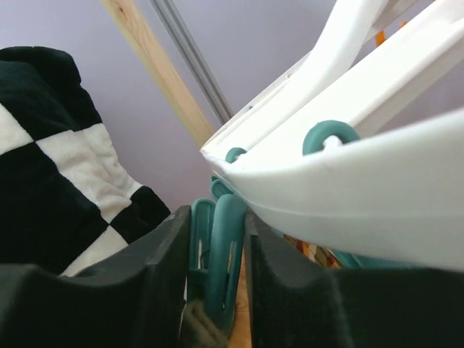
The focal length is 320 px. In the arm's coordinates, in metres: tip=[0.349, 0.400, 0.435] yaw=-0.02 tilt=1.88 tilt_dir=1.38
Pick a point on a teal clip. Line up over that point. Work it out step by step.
Teal clip: at (230, 213)
Spot straight below the gripper: (217, 215)
Offset right in the picture: about 0.010 m
Offset up in the picture: about -0.010 m
Picture right, in the arm's axes = (cos(yaw), sin(yaw)) = (cos(-0.02), sin(-0.02)) = (1.000, -0.020)
Picture up, in the arm's axes = (-sin(yaw), cos(yaw)) = (0.020, 1.000)
Move = offset right * picture right + offset up * picture up = 0.010 * (1.000, -0.020) + (-0.010) * (0.020, 1.000) = (0.010, -0.010) m
Target = tip + move = (0.349, 0.400) + (0.010, -0.010) = (0.359, 0.390) m
Length of the move = sqrt(0.010^2 + (-0.010)^2) = 0.014 m
Lined up before the move (within 0.02 m)? 0.014 < 0.02, so yes
